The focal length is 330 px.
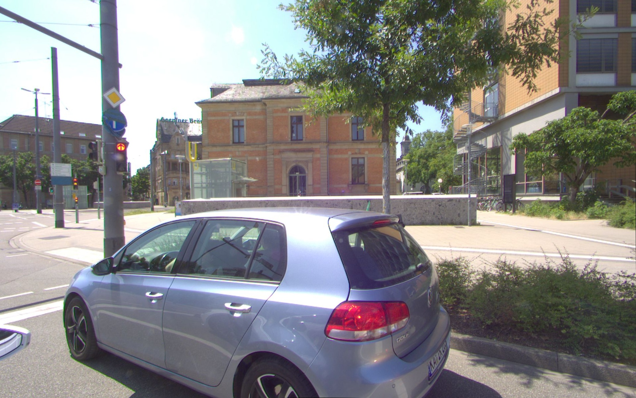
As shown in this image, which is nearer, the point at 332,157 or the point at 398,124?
the point at 398,124

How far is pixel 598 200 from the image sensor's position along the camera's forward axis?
62.9ft

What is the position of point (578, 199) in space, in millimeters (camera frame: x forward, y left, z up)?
(19775, -15787, 310)

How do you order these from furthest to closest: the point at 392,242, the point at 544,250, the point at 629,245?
the point at 629,245 → the point at 544,250 → the point at 392,242

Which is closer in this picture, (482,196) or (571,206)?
(571,206)

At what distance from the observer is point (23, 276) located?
7.00 meters

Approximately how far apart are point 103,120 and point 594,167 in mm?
23893

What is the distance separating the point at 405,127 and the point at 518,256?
4561mm

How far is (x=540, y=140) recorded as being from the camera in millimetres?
19998

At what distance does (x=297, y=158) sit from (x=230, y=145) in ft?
24.2

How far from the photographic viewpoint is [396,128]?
531cm

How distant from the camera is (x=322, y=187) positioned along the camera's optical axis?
32559mm

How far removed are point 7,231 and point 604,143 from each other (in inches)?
1226

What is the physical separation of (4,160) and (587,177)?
89.7m

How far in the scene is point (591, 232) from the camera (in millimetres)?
12112

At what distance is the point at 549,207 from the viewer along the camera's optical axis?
19.9m

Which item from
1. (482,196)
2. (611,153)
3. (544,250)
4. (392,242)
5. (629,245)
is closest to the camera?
(392,242)

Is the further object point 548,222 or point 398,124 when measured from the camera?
point 548,222

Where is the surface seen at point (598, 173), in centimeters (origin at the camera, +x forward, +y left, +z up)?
(1903, -1638, 178)

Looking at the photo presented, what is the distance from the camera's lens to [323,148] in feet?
106

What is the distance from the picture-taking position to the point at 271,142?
32.7 m

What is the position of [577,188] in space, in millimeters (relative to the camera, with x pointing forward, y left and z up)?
(19457, -15517, 926)

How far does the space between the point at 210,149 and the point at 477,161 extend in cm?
2850
